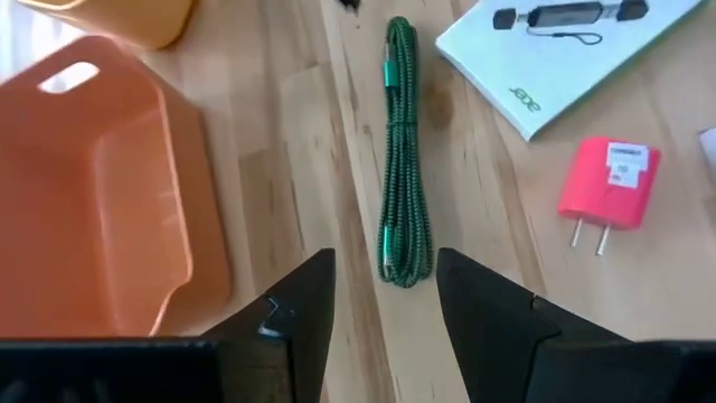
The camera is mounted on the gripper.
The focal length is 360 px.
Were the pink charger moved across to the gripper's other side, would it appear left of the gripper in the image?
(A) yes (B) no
A
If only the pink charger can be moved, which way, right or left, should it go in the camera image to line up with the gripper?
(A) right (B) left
B
